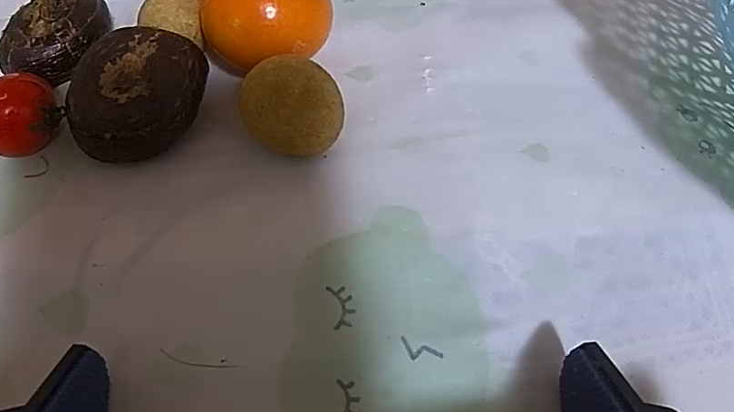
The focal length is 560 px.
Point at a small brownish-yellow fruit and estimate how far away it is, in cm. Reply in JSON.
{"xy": [291, 107], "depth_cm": 13.8}
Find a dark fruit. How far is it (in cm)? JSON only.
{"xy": [135, 94], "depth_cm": 13.8}
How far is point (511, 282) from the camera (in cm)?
12.4
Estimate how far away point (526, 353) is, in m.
0.11
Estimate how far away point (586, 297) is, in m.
0.12
